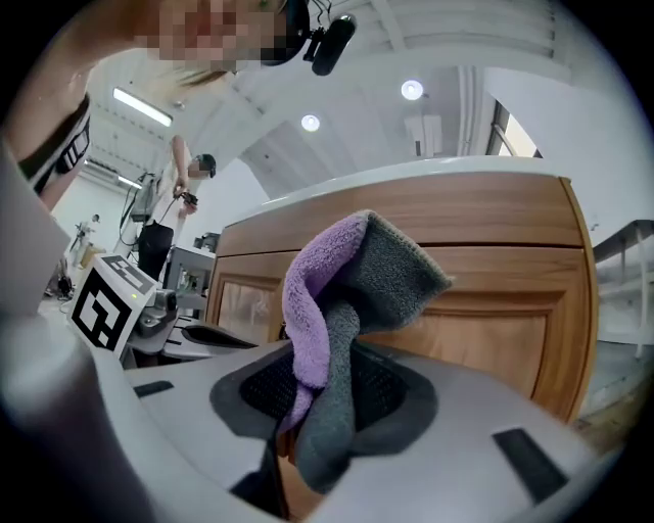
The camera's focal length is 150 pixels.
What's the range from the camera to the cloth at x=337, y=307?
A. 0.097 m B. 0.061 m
A.
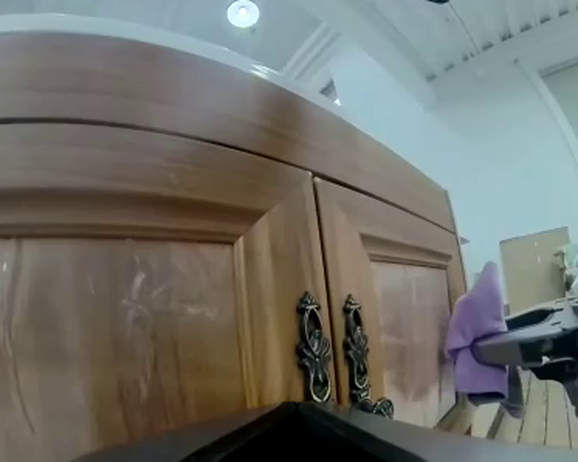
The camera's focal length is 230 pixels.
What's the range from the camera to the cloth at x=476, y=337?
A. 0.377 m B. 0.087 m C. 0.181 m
C.
